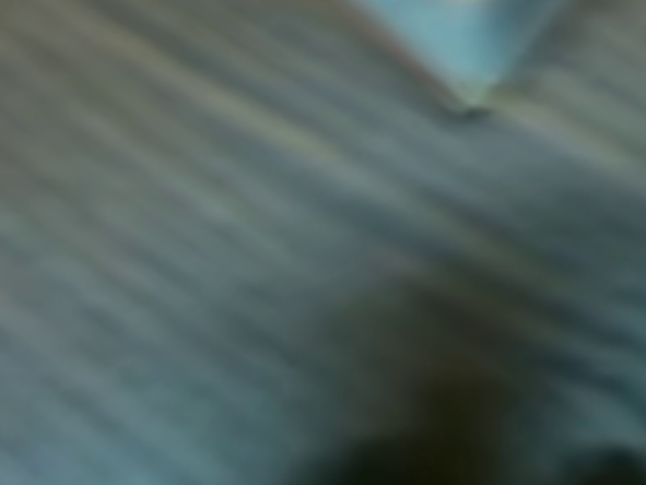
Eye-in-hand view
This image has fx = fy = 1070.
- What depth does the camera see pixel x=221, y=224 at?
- around 112 mm
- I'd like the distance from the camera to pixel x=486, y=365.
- around 107 mm
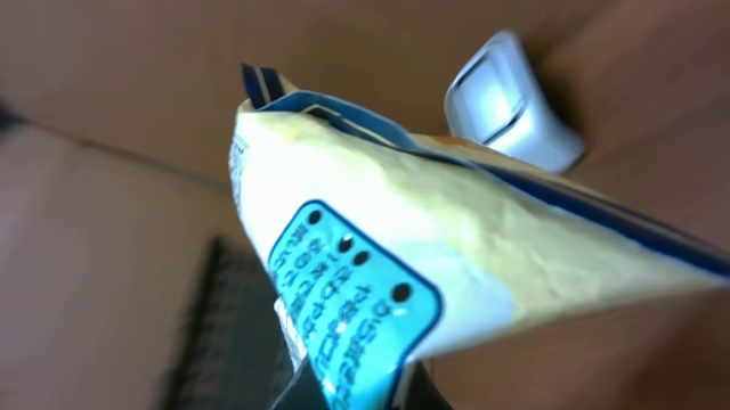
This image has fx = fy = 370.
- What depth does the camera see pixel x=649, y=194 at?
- around 269 mm
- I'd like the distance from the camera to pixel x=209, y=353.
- around 585 mm
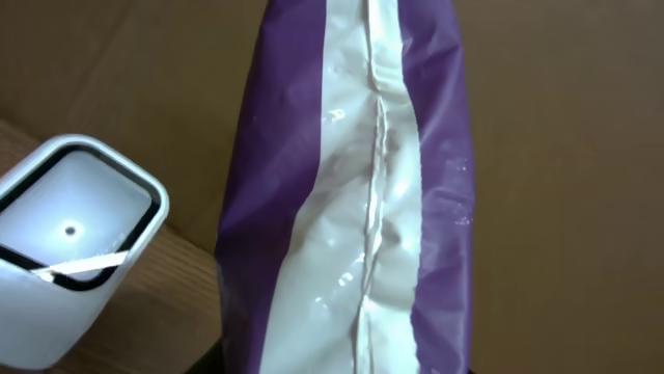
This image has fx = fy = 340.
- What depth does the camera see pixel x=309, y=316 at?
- around 55 mm
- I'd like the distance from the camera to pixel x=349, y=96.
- around 70 mm
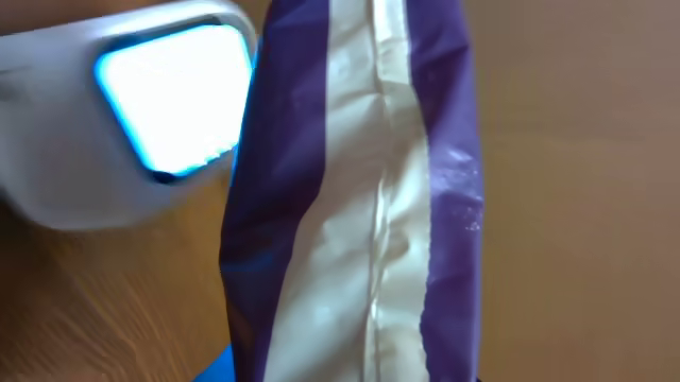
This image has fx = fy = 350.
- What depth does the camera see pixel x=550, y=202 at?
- around 280 mm
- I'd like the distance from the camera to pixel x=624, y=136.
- around 242 mm
